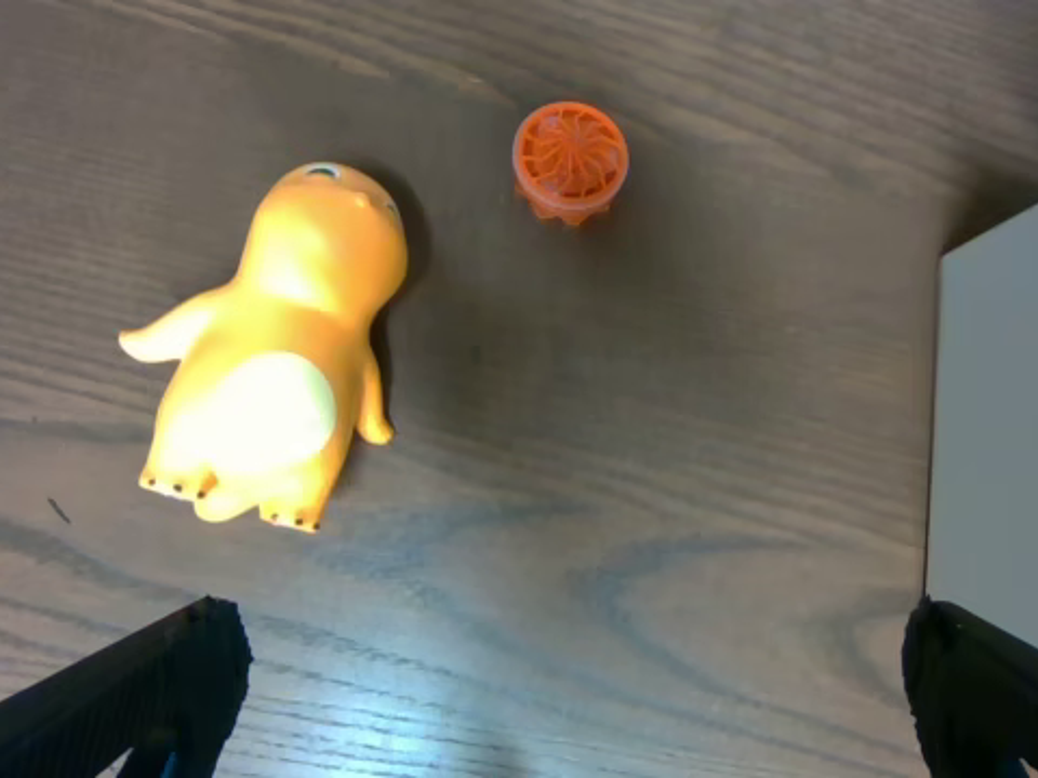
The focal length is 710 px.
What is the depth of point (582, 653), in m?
0.30
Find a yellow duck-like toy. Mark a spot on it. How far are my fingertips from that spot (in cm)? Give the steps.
Where the fingertips would meet: pixel (561, 639), depth: about 9.5 cm
Yellow duck-like toy: pixel (271, 396), depth: about 23.9 cm
Forward = object depth - fingertip depth = 23.9 - 9.5 = 14.4 cm
Right of the fingertips: about -10.0 cm
Down from the fingertips: about -3.2 cm
Straight-line distance = sqrt(forward^2 + right^2 + down^2) = sqrt(14.4^2 + (-10.0)^2 + (-3.2)^2) = 17.8 cm
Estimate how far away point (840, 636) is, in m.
0.32
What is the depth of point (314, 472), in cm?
24.8
